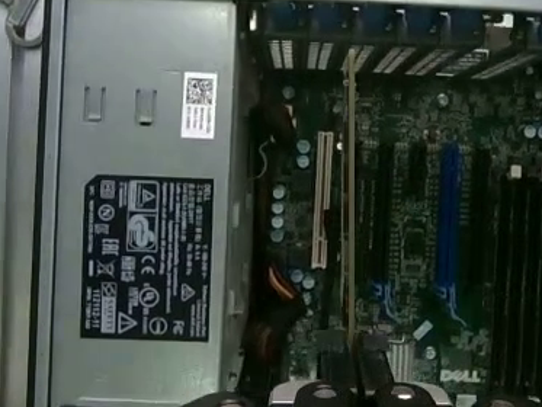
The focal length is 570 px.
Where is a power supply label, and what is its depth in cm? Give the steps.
Pixel: (147, 271)
Endpoints: (144, 339), (149, 178)
Span in the image = sqrt((149 - 144)^2 + (339 - 178)^2) = 161 px
Actual span ≈ 6.3 cm
Depth = focal length * actual span / span in the image = 570 * 6.3 / 161 = 22.3 cm
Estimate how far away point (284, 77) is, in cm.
36.9
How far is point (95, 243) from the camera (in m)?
0.222
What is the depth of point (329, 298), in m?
0.368
